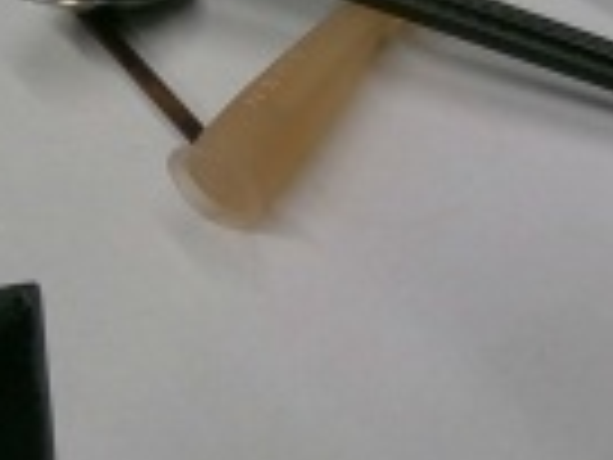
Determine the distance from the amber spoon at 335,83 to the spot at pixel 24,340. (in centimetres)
13.4 cm
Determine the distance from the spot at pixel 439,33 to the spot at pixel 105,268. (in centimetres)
9.3 cm
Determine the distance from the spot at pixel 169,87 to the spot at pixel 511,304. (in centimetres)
10.3 cm
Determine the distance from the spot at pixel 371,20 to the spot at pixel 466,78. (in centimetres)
2.5 cm
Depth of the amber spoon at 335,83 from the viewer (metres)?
0.209 m
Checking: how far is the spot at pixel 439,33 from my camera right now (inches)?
8.9 in
